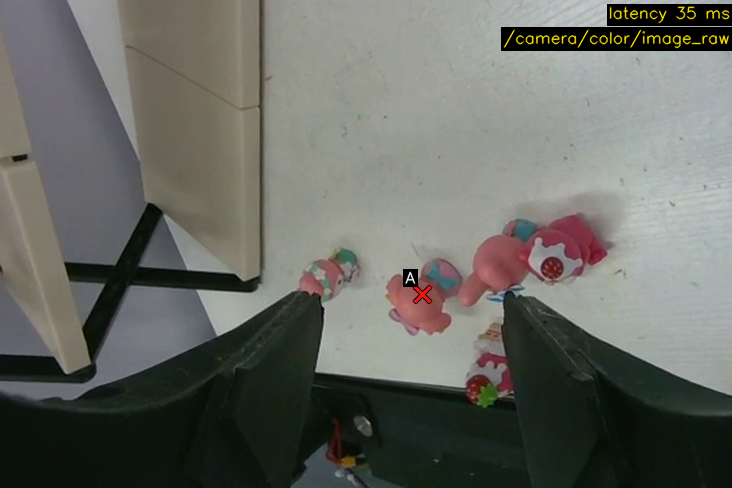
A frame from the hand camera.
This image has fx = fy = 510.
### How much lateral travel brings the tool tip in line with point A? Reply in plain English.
Just about 0.4 inches to the right.

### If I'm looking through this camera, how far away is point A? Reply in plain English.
That's 16.2 inches.

